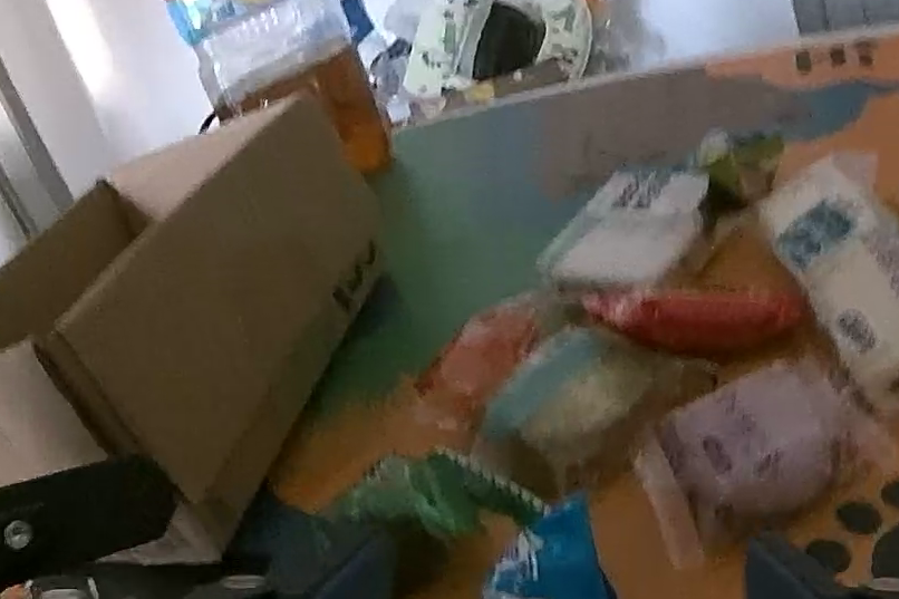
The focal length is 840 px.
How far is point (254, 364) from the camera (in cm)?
28.9
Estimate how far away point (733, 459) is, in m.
0.205
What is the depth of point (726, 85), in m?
0.482
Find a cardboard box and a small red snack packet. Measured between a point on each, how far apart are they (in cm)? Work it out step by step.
Cardboard box: at (172, 320), depth ≈ 25.1 cm
Small red snack packet: at (674, 320), depth ≈ 25.8 cm
Difference across the image ≈ 16.2 cm
Depth difference = 25.8 - 25.1 = 0.7 cm
Distance = √(difference across the image² + depth difference²) = √(16.2² + 0.7²) = 16.2 cm
